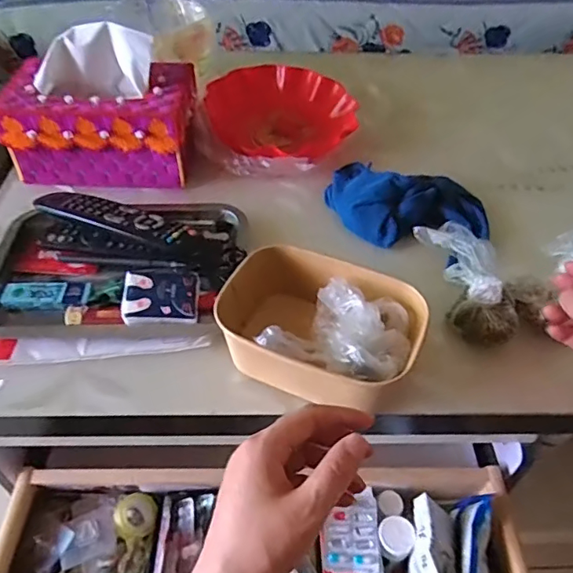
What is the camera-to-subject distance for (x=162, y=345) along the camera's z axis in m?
0.47

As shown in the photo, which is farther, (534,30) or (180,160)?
(534,30)

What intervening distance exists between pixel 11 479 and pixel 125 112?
16.90 inches

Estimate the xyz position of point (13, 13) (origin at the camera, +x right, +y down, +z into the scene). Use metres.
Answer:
(-0.612, -0.612, 1.169)

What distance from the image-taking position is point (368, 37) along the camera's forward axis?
1220 mm

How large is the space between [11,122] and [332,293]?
41.4 centimetres

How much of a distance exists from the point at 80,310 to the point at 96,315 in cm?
1.7

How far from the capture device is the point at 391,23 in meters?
1.19

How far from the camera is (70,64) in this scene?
61.0 cm

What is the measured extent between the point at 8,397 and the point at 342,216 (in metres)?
0.38

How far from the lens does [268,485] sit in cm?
29.7

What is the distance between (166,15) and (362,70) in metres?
0.32

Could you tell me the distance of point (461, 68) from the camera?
86.8 cm

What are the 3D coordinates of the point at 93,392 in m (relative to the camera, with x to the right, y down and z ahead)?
(-0.167, 0.092, 0.451)

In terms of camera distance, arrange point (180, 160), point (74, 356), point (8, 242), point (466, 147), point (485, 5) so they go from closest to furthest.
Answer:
point (74, 356)
point (8, 242)
point (180, 160)
point (466, 147)
point (485, 5)

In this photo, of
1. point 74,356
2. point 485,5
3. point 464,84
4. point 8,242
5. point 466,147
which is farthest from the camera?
point 485,5

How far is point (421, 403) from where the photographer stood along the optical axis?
0.45 m

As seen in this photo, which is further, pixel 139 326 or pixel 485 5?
pixel 485 5

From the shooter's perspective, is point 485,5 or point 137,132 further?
point 485,5

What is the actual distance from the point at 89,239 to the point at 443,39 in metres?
1.04

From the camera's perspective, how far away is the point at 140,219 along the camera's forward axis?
20.95 inches

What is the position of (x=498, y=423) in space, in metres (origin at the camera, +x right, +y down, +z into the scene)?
(0.188, 0.122, 0.463)

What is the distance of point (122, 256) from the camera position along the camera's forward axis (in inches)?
21.25
